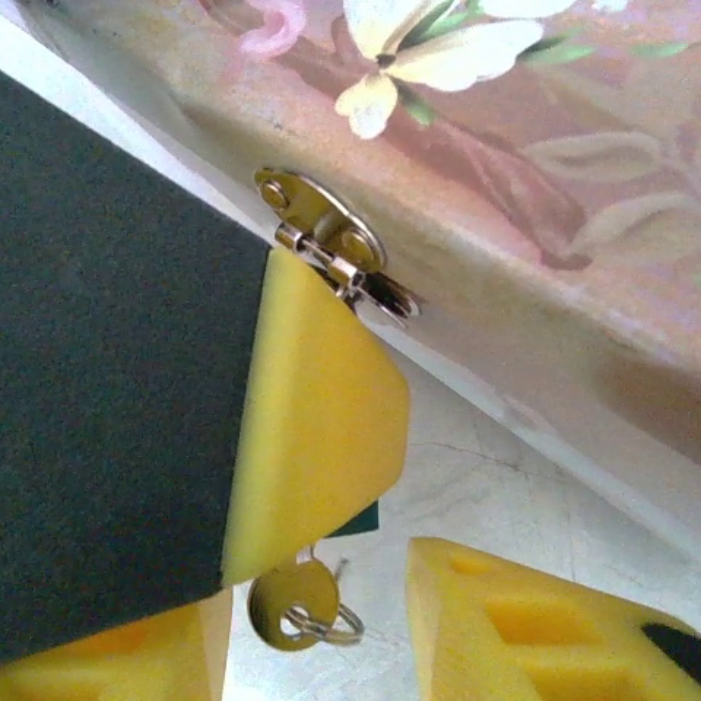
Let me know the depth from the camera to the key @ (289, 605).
84 mm
